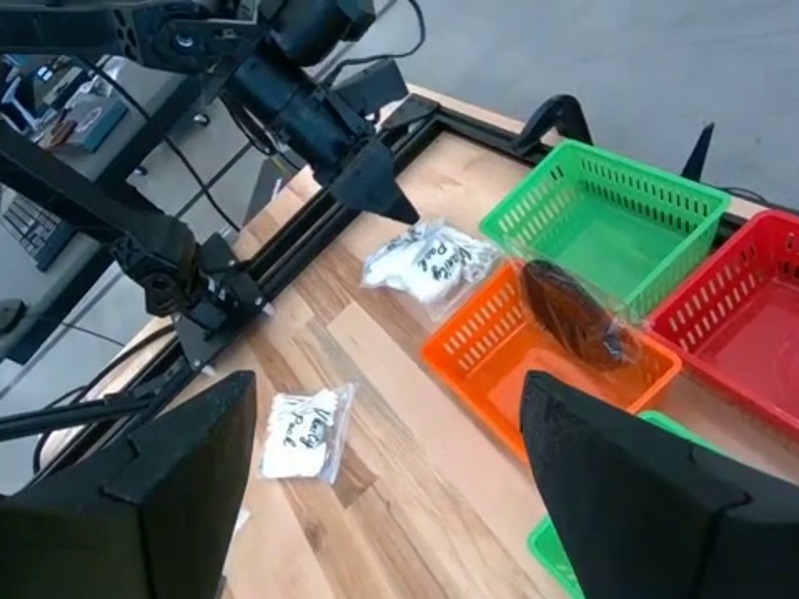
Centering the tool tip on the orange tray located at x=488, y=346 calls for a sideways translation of 12 cm right.
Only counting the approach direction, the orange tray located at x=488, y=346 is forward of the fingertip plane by 32 cm.
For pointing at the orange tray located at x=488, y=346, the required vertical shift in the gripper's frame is down.
